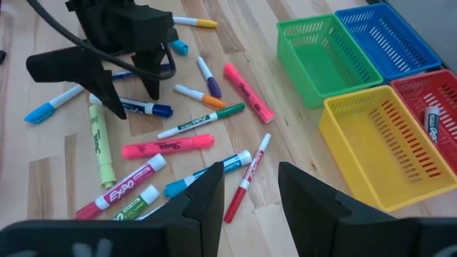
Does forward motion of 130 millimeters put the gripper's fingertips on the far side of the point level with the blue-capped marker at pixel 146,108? No
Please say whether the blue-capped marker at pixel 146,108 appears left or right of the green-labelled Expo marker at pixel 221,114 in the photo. Left
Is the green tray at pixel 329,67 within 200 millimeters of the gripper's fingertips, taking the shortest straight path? No
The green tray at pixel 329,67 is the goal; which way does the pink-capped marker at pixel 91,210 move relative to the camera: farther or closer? Farther
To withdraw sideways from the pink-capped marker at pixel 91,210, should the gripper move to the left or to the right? Right
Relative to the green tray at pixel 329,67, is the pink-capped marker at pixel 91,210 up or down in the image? Down
